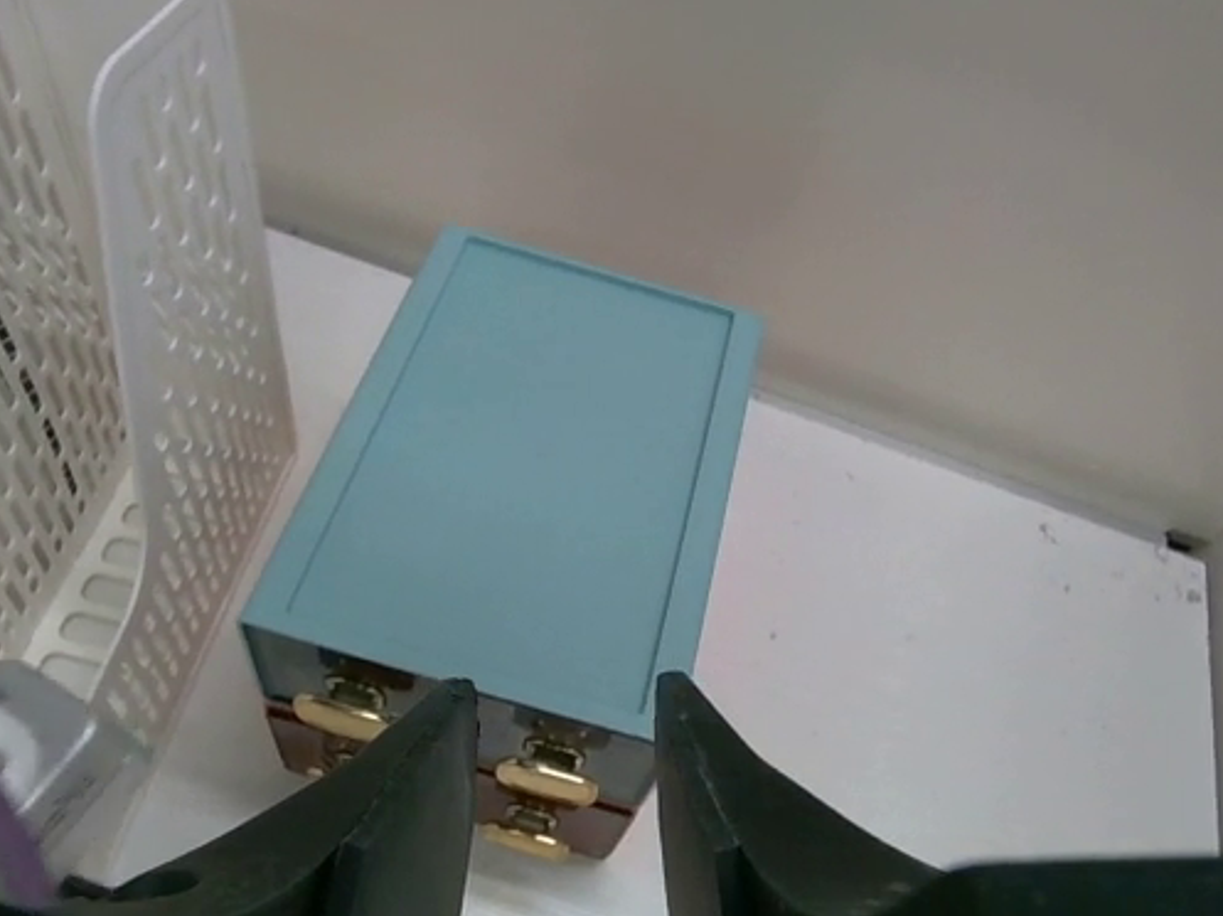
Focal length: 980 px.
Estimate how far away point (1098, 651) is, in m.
0.576
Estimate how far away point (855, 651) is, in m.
0.551
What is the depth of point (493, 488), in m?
0.391
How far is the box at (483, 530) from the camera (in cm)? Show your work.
Physical size ≈ 16.0 cm
Edge pixels: (313, 472), (704, 605)
Apparent size = √((704 − 313)² + (605 − 472)²) = 413 px
Depth = focal length × physical size / apparent size = 980 × 16.0 / 413 = 38.0 cm
